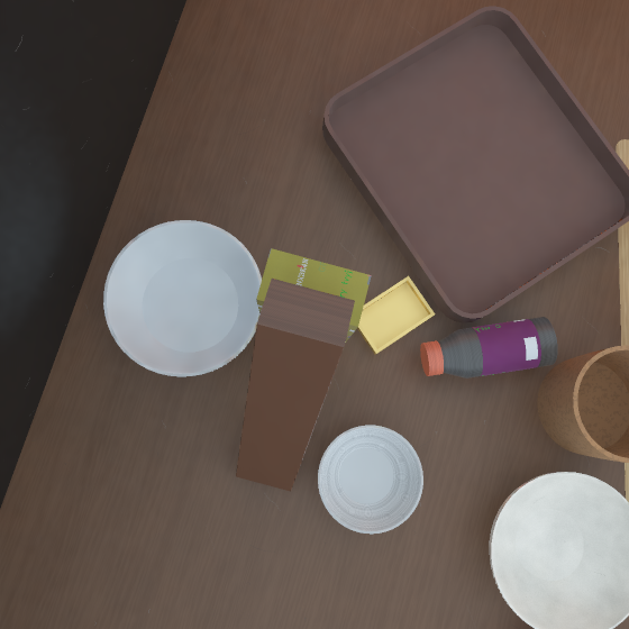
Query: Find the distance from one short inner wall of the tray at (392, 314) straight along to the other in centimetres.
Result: 6
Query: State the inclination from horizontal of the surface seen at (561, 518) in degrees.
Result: 1
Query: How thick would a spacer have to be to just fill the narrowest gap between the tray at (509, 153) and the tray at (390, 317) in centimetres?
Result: 1
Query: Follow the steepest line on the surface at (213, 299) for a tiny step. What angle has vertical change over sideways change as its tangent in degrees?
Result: 0
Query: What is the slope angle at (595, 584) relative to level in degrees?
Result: 40
